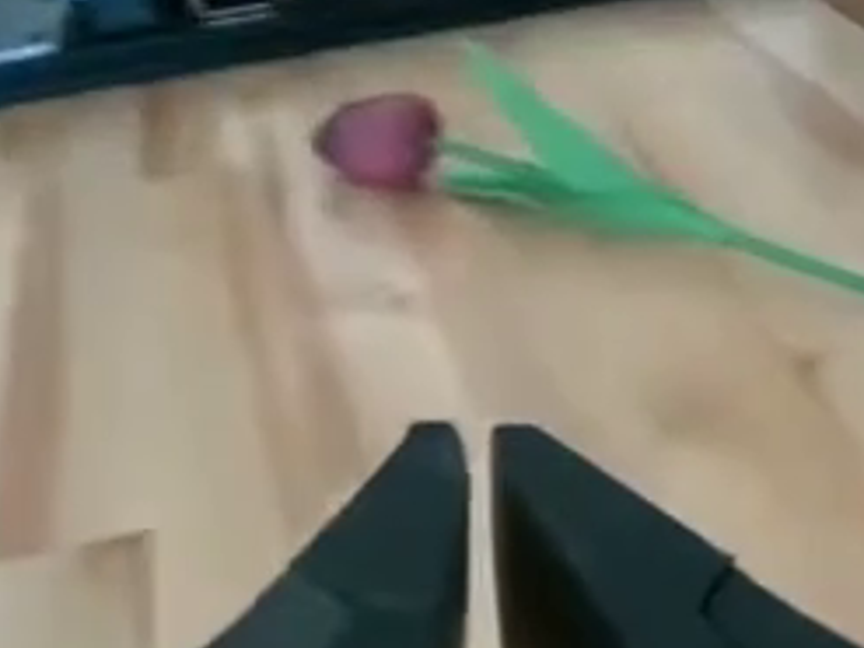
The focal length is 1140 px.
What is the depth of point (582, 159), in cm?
36.8
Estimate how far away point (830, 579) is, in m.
0.249
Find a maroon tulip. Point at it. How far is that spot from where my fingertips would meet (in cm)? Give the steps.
Where the fingertips would meet: at (482, 471), depth ≈ 11.0 cm
Maroon tulip: at (379, 134), depth ≈ 39.9 cm
Ahead = object depth - fingertip depth = 39.9 - 11.0 = 28.9 cm
Right of the fingertips ≈ -0.9 cm
Down from the fingertips ≈ -6.7 cm
Straight-line distance = √(ahead² + right² + down²) = √(28.9² + (-0.9)² + (-6.7)²) = 29.7 cm
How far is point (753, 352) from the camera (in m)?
0.315
